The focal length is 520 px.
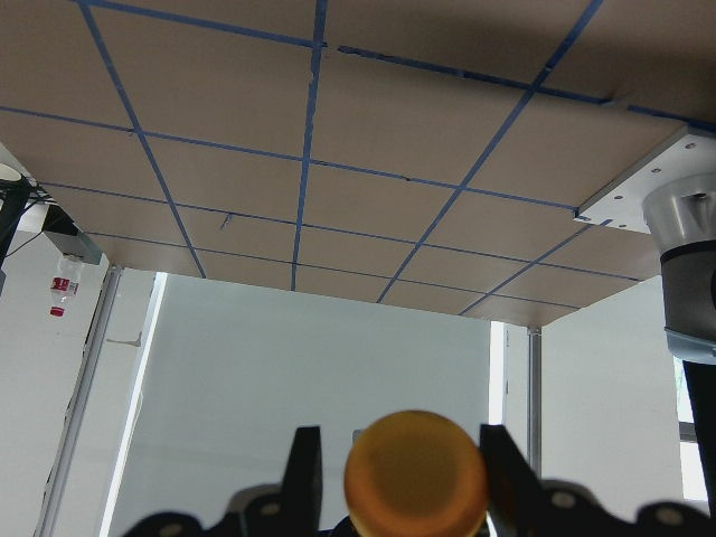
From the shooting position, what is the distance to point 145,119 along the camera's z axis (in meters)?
0.713

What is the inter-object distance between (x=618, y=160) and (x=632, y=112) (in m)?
0.105

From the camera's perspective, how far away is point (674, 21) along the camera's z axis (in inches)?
18.40

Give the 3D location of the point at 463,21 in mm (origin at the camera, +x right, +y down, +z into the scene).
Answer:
(98, -235, 495)

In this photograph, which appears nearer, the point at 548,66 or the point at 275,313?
the point at 548,66

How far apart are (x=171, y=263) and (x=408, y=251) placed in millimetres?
637

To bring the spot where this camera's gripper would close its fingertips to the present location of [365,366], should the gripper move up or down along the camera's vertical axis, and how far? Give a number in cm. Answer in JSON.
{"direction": "down", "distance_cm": 28.1}

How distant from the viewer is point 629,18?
0.470 m

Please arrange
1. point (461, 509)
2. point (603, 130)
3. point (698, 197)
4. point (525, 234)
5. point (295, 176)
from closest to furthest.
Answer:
point (461, 509) → point (603, 130) → point (698, 197) → point (295, 176) → point (525, 234)

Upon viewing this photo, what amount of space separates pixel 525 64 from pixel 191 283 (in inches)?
59.71

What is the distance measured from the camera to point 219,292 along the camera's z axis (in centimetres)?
181.8

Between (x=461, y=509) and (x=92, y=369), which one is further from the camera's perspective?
(x=92, y=369)

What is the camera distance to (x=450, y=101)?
608mm

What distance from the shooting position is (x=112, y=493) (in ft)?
5.645

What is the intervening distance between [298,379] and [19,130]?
3.903 ft

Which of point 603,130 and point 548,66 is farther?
point 603,130

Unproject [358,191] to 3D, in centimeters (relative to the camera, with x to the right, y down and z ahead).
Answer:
(-0.3, -12.5, 84.5)

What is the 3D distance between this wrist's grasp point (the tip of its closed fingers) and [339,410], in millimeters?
1653

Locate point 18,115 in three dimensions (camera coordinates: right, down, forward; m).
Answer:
(-0.487, -0.218, 0.738)

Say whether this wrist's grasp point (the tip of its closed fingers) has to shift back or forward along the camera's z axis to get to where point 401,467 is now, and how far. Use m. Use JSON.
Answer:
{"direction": "back", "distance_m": 0.018}

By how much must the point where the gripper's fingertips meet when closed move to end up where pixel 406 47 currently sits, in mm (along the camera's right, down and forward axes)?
(36, -285, 374)

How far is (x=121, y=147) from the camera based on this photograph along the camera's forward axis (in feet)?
2.599

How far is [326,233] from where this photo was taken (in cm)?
102.5

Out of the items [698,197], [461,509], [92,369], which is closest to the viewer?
[461,509]

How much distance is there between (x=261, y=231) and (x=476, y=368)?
108.7 centimetres

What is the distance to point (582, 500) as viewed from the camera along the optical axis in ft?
0.362

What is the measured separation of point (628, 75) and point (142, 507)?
5.778 feet
